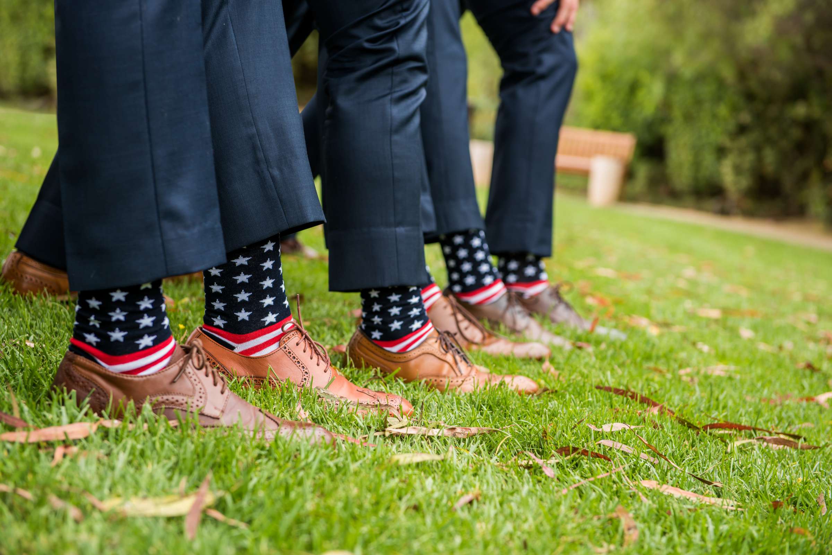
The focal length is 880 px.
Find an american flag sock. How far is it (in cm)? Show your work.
Location: (248, 300)
Edges: (243, 355), (254, 243)
Apparent size = √((254 - 243)² + (355 - 243)²) = 113 px
True size ≈ 12.6 cm
Depth = focal length × true size / apparent size = 880 × 12.6 / 113 = 98.1 cm
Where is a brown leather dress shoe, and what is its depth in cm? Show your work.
Location: (177, 394)
Edges: (57, 369), (332, 436)
Apparent size = √((332 - 57)² + (436 - 369)²) = 283 px
True size ≈ 28.5 cm
Depth = focal length × true size / apparent size = 880 × 28.5 / 283 = 88.6 cm
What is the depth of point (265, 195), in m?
0.943
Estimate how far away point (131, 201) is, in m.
0.832
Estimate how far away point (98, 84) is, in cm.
82.2
